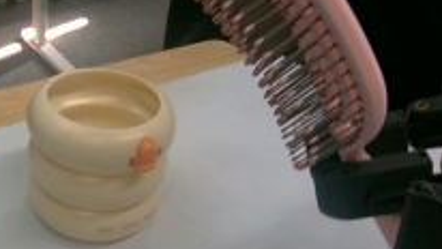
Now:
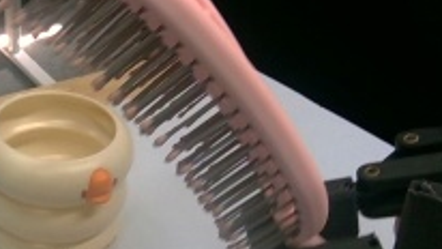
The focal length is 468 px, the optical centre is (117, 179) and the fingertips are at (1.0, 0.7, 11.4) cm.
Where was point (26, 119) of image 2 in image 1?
[74, 94]
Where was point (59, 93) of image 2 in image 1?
[103, 70]
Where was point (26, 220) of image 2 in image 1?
[75, 187]
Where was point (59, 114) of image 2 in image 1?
[103, 91]
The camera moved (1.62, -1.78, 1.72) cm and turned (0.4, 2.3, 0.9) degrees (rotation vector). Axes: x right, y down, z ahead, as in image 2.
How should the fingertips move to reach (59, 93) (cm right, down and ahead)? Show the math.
Match in image 1: (103, 70)
Lens distortion: small
Without the rotation = (103, 70) rotated by (-0.4, -2.3, -0.9) degrees = (83, 74)
Disparity in x = 83 − 59 = 24 px
Pixels from centre = 83 − 117 = -34 px
Depth = (focal length × move right − pixels from centre × move ahead) / disparity = (468 × 1.62 − (-34) × 1.72) / 24 = (758.16 − (-58.48)) / 24 = 816.64 / 24 = 34.0 cm
Right of the camera = (x − centre x) × depth / focal length = (59 − 117) × 34.0 / 468 = -4.2 cm
Down from the camera = (y − centre y) × depth / focal length = (93 − 179) × 34.0 / 468 = -6.2 cm
Offset = (right, down, depth) − fingertips = (-4.2, -6.2, 34.0) − (1.0, 0.7, 11.4) = (-5.2, -6.9, 22.6) cm
Would closing now pinch that exact spot? no
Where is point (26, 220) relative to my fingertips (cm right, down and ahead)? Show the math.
Match in image 1: (75, 187)
Lens distortion: small
Without the rotation = (75, 187) rotated by (-0.4, -2.3, -0.9) degrees = (56, 191)
Disparity in x = 56 − 26 = 30 px
Pixels from centre = 56 − 117 = -61 px
Depth = (focal length × move right − pixels from centre × move ahead) / disparity = (468 × 1.62 − (-61) × 1.72) / 30 = (758.16 − (-104.92)) / 30 = 863.08 / 30 = 28.8 cm
Right of the camera = (x − centre x) × depth / focal length = (26 − 117) × 28.8 / 468 = -5.6 cm
Down from the camera = (y − centre y) × depth / focal length = (220 − 179) × 28.8 / 468 = 2.5 cm
Offset = (right, down, depth) − fingertips = (-5.6, 2.5, 28.8) − (1.0, 0.7, 11.4) = (-6.6, 1.8, 17.4) cm
Would closing now pinch that exact spot? no
